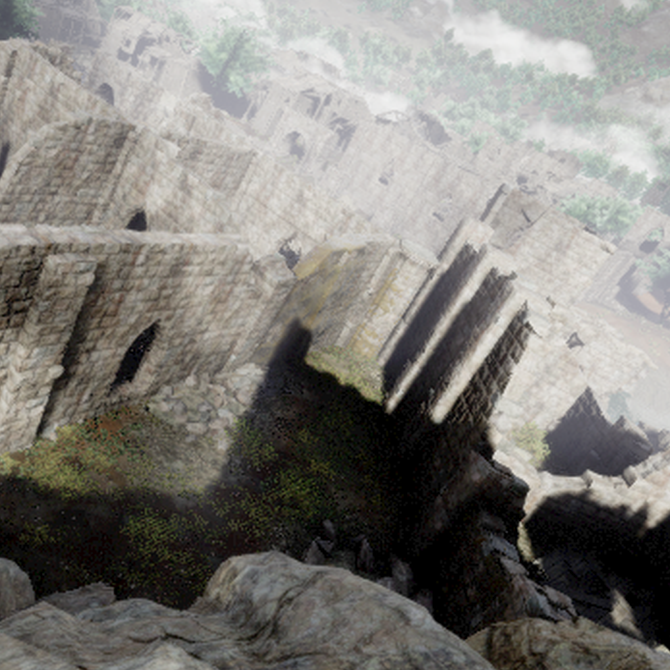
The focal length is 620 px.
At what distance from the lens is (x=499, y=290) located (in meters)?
24.2

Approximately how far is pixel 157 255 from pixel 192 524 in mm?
7611

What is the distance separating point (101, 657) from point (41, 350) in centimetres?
1145

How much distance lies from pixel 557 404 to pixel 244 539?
21.6 m

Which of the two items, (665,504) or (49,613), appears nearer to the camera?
(49,613)

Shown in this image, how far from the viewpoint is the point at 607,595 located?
2349 cm

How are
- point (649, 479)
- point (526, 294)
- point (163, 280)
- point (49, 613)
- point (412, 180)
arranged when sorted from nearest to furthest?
1. point (49, 613)
2. point (163, 280)
3. point (526, 294)
4. point (649, 479)
5. point (412, 180)

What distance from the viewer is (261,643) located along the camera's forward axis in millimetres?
5733

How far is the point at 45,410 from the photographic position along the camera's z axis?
668 inches

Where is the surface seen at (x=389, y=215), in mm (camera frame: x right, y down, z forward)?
(5672, -13588, 69950)

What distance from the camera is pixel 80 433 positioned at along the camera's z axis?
720 inches

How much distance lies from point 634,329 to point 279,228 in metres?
47.3

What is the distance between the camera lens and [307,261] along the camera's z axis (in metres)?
25.0

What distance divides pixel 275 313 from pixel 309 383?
4939mm

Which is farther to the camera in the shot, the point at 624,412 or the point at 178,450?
the point at 624,412

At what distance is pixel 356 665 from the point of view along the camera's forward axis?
5.55 m

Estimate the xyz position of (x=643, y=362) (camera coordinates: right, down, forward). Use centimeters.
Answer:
(1726, 133, 3864)

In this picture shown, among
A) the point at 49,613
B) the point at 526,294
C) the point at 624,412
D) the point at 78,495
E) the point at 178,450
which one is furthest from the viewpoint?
the point at 624,412

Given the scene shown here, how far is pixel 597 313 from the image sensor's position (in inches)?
2680

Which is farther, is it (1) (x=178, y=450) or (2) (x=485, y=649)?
(1) (x=178, y=450)

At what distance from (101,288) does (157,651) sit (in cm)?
1246

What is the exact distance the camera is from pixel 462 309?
87.1 ft

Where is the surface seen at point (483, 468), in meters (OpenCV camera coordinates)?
(4.05, 3.69, 18.71)
